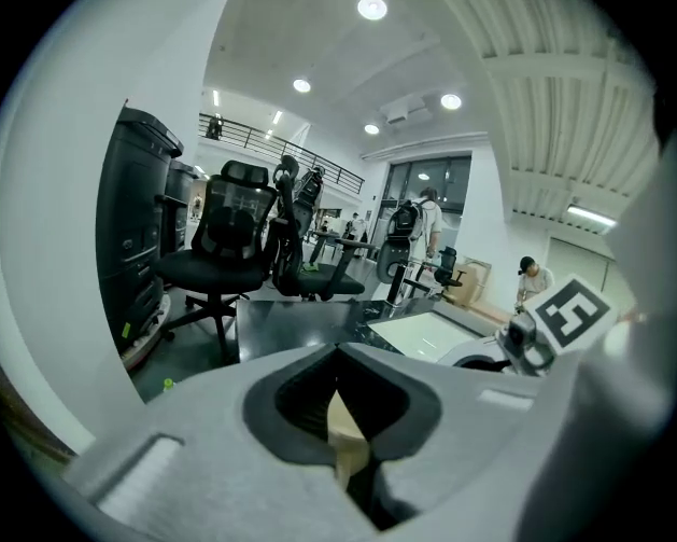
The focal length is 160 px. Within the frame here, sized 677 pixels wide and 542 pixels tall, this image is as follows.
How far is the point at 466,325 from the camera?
569 mm

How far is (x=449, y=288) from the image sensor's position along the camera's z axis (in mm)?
3666

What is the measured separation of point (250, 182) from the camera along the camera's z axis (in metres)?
1.012

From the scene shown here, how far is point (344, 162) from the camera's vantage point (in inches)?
239.29

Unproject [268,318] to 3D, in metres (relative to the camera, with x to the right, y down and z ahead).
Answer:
(-0.135, 0.092, 0.295)

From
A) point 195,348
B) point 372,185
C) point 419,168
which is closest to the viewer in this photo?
point 195,348

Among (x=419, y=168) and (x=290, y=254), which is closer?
(x=290, y=254)

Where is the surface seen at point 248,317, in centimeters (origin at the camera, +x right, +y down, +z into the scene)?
(-16.8, 8.7, 27.5)

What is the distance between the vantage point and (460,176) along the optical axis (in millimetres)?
4190

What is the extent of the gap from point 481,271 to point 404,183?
171.23 inches

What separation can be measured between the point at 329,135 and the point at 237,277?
23.183 feet

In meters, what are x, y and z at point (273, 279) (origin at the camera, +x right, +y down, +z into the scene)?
(-0.413, 0.057, 0.999)

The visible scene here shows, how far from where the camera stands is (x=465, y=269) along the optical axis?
3560mm

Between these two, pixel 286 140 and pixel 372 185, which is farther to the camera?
pixel 372 185

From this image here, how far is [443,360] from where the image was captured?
0.468 ft

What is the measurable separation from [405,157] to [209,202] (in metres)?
6.827

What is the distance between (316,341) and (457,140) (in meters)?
6.730

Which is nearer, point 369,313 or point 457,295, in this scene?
point 369,313

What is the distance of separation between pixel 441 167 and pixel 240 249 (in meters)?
6.711

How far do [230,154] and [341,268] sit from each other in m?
5.706

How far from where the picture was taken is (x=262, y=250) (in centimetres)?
105.7

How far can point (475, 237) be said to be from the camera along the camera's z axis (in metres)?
3.652

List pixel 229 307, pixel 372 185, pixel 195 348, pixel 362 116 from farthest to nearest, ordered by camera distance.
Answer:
pixel 372 185 → pixel 362 116 → pixel 229 307 → pixel 195 348
